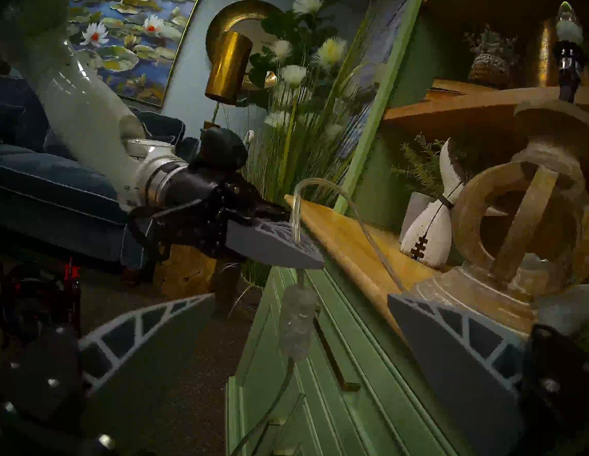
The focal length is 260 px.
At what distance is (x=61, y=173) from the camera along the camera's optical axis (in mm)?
1099

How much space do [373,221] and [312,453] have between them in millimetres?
600

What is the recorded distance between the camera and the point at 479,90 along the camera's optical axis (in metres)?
0.49

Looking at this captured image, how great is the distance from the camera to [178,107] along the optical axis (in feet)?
6.34

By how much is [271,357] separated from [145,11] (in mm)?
2568

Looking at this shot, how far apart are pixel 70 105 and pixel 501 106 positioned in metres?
0.61

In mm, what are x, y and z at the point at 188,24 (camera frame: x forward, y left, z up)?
(1753, 849, 1616)

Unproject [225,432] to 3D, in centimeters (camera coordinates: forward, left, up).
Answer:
(73.3, 22.7, -66.7)

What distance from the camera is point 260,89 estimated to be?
1.90 meters

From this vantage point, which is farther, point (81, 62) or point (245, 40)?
point (245, 40)

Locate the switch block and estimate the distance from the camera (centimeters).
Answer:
[298,326], 19.1 centimeters

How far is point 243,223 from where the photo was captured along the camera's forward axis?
0.20 meters

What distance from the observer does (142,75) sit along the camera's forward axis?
1.80 metres

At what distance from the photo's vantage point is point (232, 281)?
142.6 cm

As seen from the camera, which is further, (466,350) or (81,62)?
(81,62)

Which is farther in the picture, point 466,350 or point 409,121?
point 409,121

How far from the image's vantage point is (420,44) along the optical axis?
635 mm

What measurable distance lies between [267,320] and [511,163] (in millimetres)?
649
